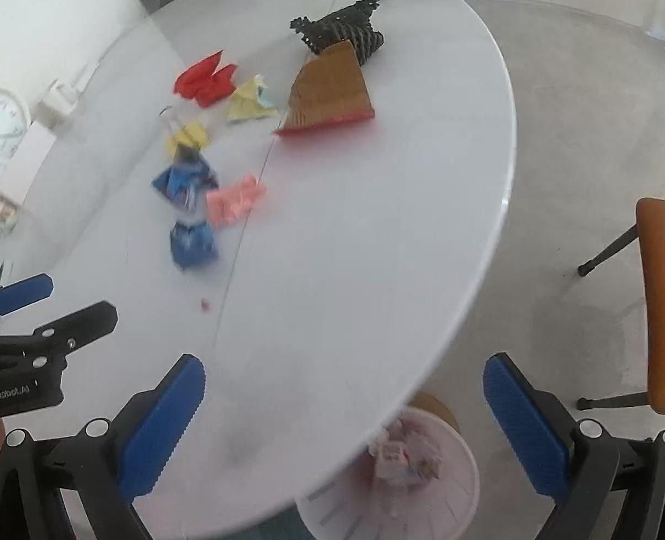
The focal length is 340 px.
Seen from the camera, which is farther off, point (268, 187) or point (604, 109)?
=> point (604, 109)
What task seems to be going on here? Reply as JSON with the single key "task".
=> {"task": "clearing crumpled scraps off the table, probably into the bin"}
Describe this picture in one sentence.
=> Black gripper arms with blue pads reach over a white table scattered with crumpled colourful scraps and a brown folded piece, with a bin holding some rubbish below the table's edge.
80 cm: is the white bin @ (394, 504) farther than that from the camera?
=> No
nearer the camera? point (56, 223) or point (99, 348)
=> point (99, 348)
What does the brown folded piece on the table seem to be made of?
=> It seems to be made of cardboard.
